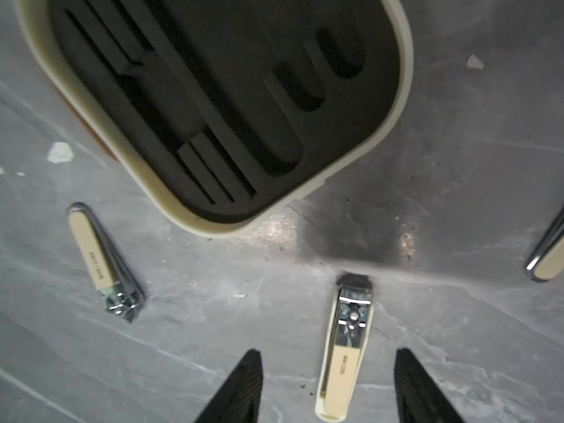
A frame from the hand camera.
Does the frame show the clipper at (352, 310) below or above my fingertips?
Above.
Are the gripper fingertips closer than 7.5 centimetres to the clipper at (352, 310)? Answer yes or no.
Yes.
